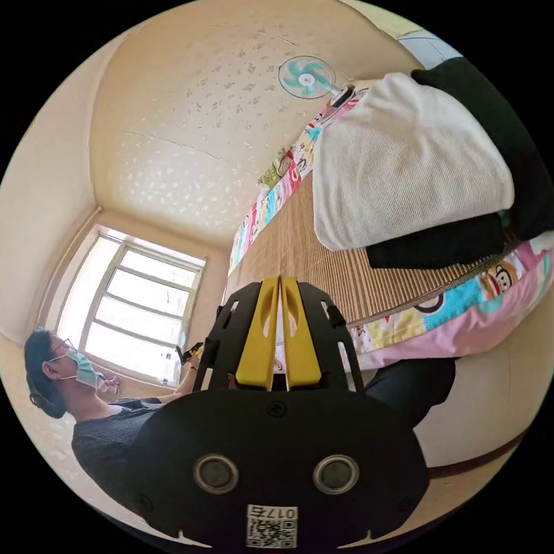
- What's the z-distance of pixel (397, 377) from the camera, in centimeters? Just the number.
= 24.0
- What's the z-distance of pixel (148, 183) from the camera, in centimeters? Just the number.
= 145.1
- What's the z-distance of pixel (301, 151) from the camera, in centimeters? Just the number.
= 103.6
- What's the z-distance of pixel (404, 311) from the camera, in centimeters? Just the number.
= 25.7
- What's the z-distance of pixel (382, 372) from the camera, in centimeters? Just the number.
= 29.0
